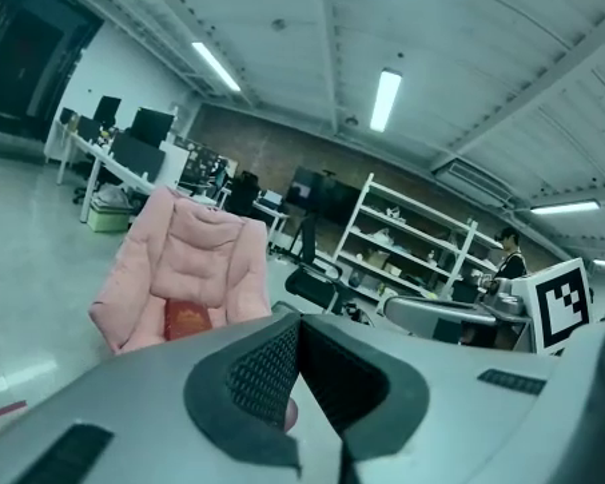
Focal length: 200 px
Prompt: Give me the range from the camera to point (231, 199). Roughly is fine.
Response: ~3.1m

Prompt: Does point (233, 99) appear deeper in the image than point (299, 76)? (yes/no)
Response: yes

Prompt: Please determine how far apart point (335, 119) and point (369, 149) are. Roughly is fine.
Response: ~0.9m

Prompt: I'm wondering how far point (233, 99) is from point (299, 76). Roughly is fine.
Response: ~2.2m

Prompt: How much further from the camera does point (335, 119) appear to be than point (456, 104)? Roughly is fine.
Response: ~1.4m

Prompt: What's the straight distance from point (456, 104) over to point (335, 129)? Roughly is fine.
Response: ~2.2m

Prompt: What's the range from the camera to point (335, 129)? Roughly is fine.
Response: ~3.5m

